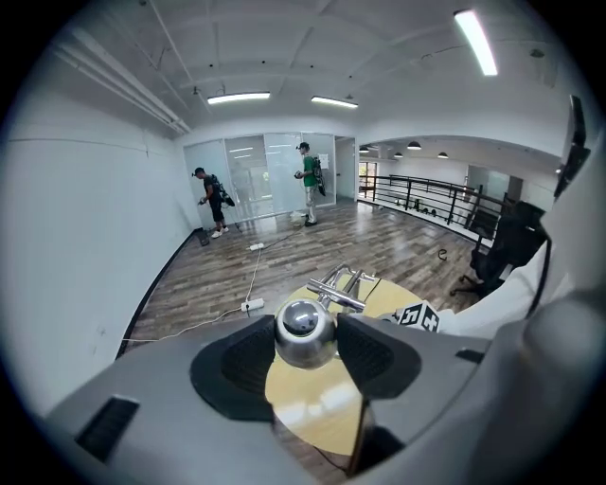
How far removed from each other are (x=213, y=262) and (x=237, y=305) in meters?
1.184

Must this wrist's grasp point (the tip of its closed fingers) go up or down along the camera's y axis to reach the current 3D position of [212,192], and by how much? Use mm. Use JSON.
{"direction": "up", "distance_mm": 1228}

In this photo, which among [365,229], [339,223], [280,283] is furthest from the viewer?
[339,223]

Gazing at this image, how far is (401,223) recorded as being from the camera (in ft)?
10.390

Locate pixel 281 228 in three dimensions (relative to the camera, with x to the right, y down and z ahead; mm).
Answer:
(-574, -361, 3301)

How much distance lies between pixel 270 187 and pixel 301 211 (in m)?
1.252

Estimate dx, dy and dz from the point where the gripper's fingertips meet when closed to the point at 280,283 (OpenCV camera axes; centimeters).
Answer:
(-31.8, 42.9, 158.2)

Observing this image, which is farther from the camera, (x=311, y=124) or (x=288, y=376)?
(x=311, y=124)

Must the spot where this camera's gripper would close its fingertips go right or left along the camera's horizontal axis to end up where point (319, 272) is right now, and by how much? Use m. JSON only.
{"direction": "right", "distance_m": 0.165}

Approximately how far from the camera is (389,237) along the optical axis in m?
2.560

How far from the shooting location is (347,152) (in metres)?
4.694

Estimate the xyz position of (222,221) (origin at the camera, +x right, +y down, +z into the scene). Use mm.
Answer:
(-2112, -578, 3269)

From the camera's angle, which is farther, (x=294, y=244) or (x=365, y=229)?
(x=365, y=229)

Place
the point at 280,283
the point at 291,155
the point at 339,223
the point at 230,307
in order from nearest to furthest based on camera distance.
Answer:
the point at 230,307 < the point at 280,283 < the point at 339,223 < the point at 291,155

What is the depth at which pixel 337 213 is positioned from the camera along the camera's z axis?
4.050 meters

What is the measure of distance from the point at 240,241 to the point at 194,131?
353.2cm

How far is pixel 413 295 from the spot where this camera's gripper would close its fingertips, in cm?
59.2

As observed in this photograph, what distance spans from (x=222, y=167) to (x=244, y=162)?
2.184 feet

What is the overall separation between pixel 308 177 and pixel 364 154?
4324 millimetres

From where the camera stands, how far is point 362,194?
19.273 feet

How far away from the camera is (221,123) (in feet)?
9.611

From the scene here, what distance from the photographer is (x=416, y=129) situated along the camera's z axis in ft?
8.542

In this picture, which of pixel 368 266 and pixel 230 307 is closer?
pixel 230 307

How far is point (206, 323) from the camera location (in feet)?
3.859

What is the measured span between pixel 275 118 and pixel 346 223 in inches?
145.42

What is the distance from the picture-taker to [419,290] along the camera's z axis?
54.19 inches

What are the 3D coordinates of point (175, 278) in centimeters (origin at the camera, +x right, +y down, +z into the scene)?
(-212.4, 55.2, 182.1)
